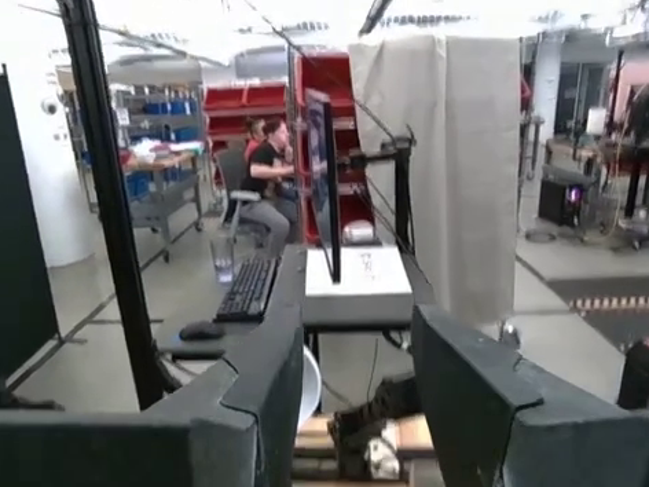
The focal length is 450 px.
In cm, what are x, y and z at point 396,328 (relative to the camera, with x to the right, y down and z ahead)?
(18.0, 21.2, 110.8)

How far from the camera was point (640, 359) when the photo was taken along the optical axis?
204.5 cm

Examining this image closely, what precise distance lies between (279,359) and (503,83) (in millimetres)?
2456

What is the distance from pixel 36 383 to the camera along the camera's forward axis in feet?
8.66

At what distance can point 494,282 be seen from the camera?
252.9 centimetres

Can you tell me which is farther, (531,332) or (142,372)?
(531,332)

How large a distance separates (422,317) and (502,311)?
2723 mm

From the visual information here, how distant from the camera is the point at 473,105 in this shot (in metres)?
2.23

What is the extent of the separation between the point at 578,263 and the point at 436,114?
254.6 centimetres

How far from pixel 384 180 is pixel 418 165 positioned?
327 millimetres

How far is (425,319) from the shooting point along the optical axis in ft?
0.31

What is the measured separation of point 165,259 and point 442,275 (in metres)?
3.10

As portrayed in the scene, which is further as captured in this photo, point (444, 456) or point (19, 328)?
point (19, 328)

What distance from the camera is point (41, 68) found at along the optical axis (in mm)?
4089

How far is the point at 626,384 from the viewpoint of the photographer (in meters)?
2.11

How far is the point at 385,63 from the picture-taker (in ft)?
7.05

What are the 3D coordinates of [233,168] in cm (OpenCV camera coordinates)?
(-83.0, -67.9, 398.8)

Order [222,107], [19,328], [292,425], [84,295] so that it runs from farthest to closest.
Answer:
[222,107]
[84,295]
[19,328]
[292,425]

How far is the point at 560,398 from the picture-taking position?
62 mm

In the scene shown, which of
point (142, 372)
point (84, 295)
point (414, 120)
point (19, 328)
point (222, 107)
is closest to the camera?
point (142, 372)

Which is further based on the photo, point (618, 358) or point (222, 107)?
point (222, 107)

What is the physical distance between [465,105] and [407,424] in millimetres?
1754

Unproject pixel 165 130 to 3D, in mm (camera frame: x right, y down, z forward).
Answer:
(-1984, -1416, 5453)
